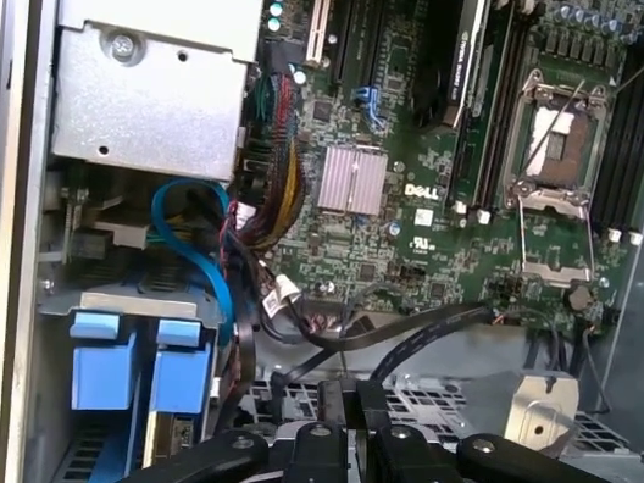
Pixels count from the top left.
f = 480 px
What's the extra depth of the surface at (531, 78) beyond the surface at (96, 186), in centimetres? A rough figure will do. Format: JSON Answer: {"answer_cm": 15}
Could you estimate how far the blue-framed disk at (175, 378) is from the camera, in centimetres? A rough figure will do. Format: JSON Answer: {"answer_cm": 19}
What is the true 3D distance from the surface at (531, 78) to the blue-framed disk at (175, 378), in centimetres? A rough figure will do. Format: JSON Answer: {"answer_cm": 31}
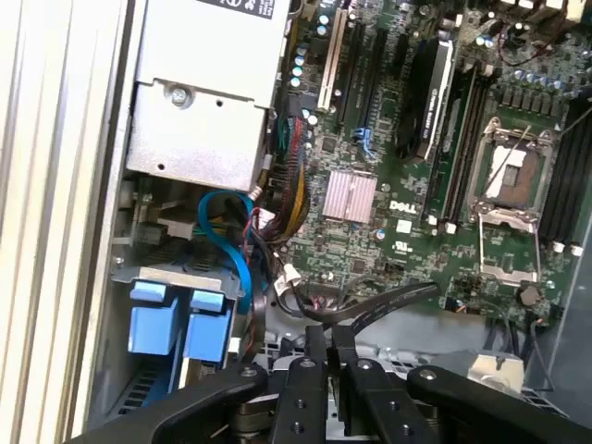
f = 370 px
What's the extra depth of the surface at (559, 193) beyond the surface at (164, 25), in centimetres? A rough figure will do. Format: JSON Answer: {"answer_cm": 19}
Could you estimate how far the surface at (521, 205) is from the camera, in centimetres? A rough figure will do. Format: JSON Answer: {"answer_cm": 36}
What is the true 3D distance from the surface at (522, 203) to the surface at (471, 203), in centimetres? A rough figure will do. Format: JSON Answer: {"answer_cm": 5}
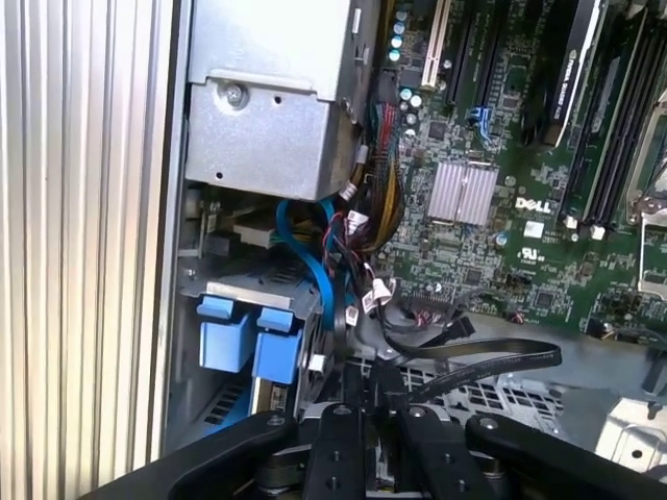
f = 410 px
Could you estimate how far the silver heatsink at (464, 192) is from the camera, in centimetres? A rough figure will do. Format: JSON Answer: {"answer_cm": 30}
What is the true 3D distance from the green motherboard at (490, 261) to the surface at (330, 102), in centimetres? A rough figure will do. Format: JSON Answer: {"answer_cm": 20}
